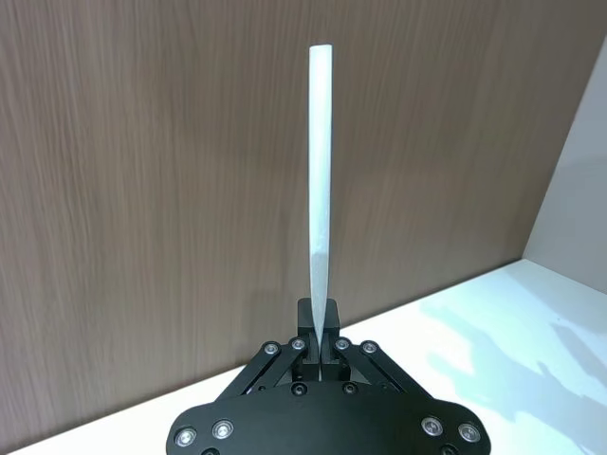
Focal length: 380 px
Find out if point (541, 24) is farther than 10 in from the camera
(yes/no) Yes
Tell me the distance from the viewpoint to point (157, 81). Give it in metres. 0.234 m or so.
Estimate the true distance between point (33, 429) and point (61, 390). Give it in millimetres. 37 mm or so.
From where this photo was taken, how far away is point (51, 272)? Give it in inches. 9.6 in from the camera.
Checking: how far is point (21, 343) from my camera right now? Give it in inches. Close to 9.8 in.
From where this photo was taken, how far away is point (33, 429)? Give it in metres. About 0.282 m.
